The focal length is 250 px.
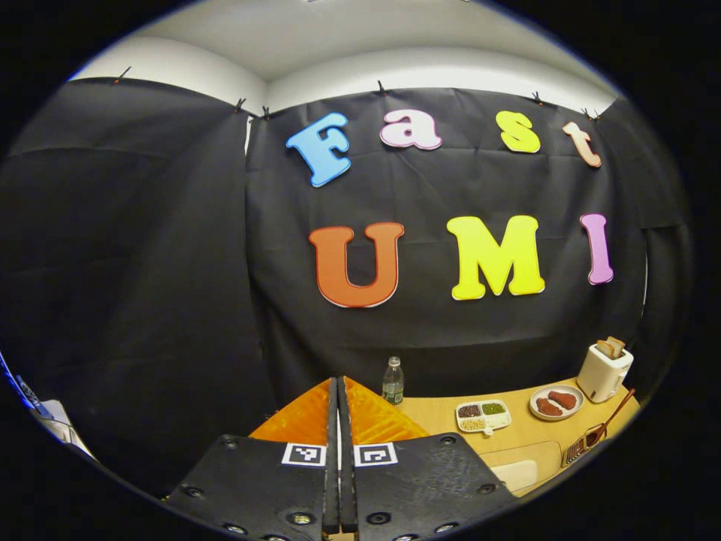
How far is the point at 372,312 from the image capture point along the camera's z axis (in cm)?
73.7

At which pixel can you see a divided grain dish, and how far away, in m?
(483,416), 0.443 m

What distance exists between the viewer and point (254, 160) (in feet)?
2.644

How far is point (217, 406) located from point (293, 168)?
1.020m

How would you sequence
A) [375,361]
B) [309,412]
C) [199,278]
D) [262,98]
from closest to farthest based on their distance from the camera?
1. [309,412]
2. [199,278]
3. [375,361]
4. [262,98]

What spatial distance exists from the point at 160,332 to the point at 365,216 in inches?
29.74

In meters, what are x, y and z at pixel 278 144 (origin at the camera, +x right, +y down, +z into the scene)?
(-0.326, -0.586, 0.812)

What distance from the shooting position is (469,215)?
691 mm

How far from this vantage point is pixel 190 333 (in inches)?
22.49

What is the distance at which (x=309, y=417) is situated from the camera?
9.2 cm

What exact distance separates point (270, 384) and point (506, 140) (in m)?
1.387

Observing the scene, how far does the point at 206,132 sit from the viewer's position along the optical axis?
579 mm

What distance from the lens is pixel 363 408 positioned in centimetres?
10.2

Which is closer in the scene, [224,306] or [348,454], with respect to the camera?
[348,454]

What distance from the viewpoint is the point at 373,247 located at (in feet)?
2.438

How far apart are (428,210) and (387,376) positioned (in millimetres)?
561

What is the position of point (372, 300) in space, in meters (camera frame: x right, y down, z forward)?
(0.039, 0.107, 0.738)

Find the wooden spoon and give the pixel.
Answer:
[602,428]
